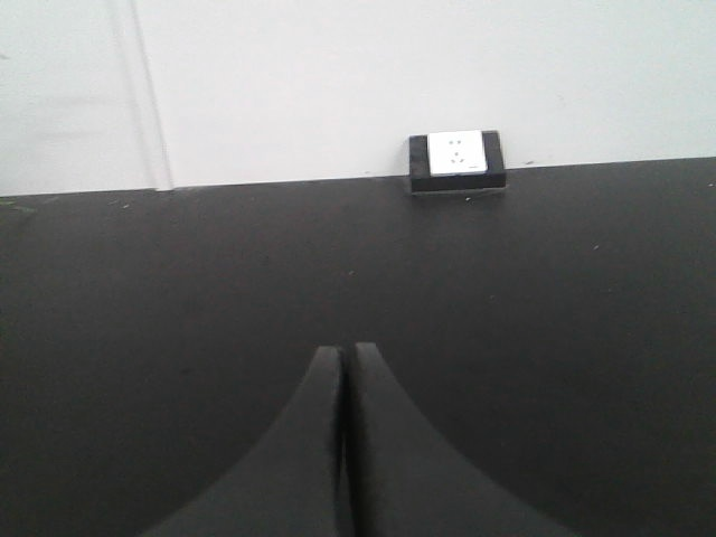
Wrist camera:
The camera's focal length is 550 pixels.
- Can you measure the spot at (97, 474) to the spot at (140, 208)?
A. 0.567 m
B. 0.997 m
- A
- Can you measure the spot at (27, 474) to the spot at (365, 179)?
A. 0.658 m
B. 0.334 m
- A
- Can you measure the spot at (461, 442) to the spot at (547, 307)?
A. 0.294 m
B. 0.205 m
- B
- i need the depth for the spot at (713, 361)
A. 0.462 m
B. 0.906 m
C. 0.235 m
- A
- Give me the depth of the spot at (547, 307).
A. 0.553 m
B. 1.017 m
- A
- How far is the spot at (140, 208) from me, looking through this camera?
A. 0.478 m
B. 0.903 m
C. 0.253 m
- B
